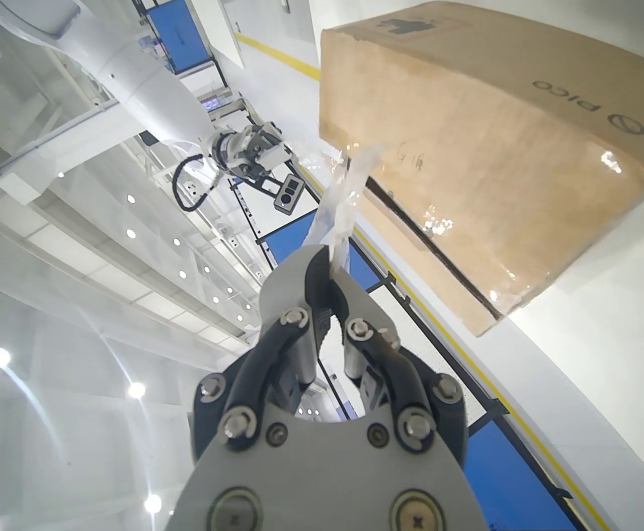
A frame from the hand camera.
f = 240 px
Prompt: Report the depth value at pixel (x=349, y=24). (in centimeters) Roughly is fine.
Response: 23

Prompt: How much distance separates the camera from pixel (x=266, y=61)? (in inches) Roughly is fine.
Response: 103

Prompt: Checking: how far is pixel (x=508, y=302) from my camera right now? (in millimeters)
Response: 169

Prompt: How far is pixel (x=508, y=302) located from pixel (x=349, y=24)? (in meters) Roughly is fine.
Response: 0.30

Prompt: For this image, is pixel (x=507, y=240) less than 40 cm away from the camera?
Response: Yes.

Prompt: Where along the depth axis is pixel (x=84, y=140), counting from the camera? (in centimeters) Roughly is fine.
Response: 412

